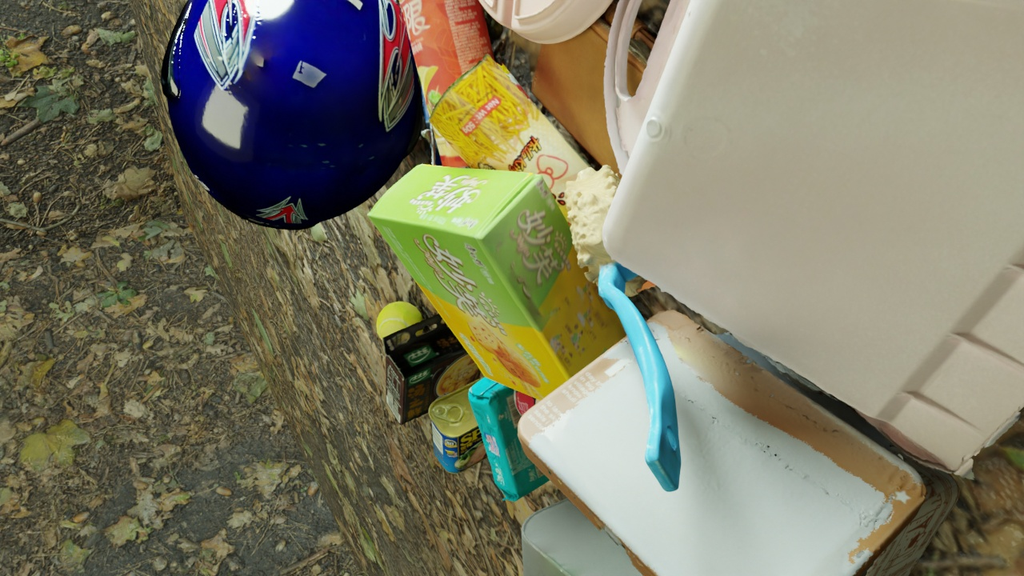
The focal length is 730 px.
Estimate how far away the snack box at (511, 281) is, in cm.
59.7
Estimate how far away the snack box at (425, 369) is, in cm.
89.4
